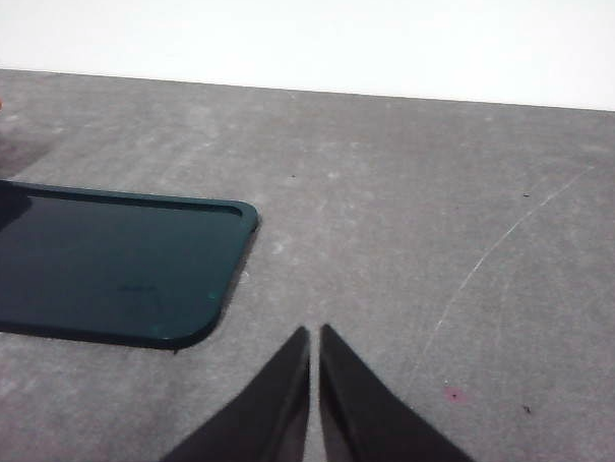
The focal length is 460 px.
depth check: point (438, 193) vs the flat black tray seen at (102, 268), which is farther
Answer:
Point (438, 193)
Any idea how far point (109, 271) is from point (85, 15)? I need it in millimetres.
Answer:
531mm
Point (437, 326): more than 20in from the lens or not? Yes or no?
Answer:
No
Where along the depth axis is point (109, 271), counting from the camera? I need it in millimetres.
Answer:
322mm
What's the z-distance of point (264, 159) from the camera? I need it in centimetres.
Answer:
49.0cm
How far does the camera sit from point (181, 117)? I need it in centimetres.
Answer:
58.7cm
